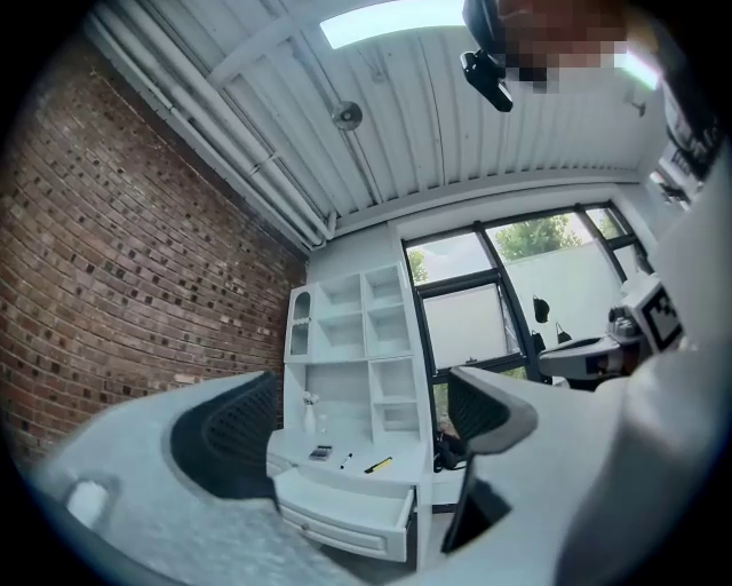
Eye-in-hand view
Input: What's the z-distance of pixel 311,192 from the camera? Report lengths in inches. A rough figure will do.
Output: It's roughly 67 inches from the lens.
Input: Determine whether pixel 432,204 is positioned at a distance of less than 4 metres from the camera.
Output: yes
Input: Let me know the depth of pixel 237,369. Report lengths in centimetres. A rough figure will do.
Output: Maybe 95 centimetres.
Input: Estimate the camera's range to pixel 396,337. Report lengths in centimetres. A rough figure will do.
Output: About 125 centimetres from the camera.
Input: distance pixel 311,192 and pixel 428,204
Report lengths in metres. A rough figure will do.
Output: Roughly 1.26 metres.
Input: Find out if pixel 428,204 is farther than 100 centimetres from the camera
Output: yes
